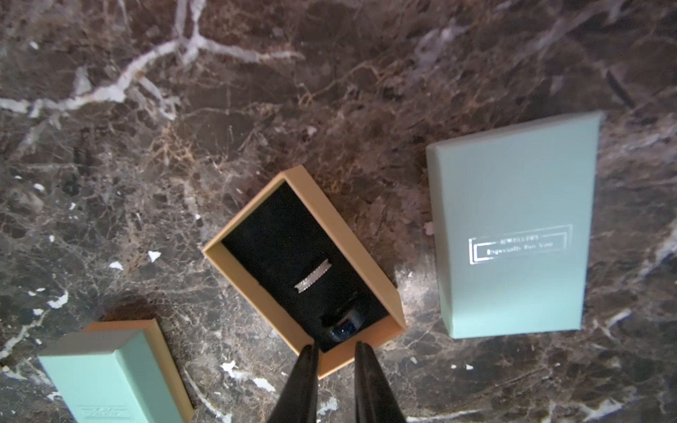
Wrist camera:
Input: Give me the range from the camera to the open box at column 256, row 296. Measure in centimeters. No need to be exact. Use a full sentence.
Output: The open box at column 256, row 296 sits 11 cm from the camera.
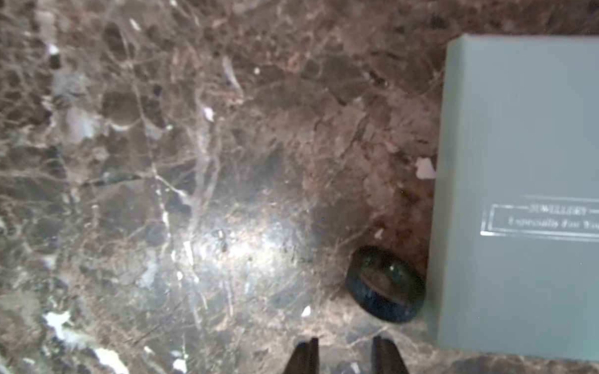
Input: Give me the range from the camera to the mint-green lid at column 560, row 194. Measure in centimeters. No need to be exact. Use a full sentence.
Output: The mint-green lid at column 560, row 194 sits 7 cm from the camera.
